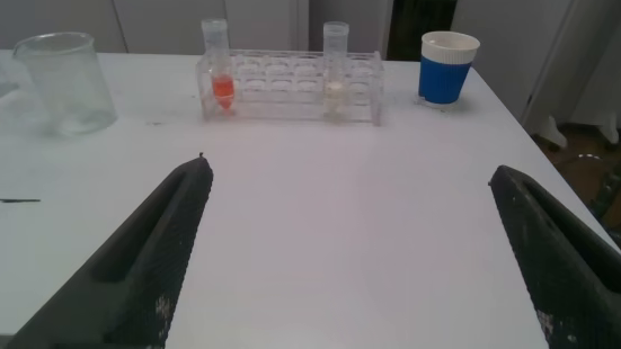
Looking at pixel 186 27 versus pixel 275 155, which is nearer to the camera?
pixel 275 155

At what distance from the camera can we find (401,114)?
1.696 feet

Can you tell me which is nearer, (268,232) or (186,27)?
(268,232)

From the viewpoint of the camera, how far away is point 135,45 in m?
1.430

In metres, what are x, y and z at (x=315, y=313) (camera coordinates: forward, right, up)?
(0.273, 0.004, -0.105)

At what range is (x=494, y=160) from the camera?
0.428m

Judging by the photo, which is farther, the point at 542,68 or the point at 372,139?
the point at 542,68

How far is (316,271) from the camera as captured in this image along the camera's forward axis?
303mm

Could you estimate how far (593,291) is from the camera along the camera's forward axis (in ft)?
0.240

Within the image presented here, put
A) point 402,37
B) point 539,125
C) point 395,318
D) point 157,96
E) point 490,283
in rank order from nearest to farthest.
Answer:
point 395,318, point 490,283, point 157,96, point 539,125, point 402,37

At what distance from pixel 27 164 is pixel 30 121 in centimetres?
11.5

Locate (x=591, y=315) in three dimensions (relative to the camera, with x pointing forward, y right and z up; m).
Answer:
(0.073, 0.058, -0.029)

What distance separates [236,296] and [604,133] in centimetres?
210.3

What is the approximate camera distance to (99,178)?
0.399m

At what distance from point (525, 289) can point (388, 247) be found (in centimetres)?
11.5

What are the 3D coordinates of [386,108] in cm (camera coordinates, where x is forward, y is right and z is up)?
(53.2, 11.0, 9.5)

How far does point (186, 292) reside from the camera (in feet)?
0.944

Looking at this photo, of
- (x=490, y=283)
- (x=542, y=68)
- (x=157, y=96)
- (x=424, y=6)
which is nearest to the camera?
(x=490, y=283)

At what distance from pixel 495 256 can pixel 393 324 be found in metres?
0.120

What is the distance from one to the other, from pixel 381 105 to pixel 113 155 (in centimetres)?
35.9

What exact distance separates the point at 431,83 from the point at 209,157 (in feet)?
1.054

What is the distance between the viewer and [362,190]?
384mm

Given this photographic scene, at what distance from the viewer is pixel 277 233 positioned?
13.23 inches
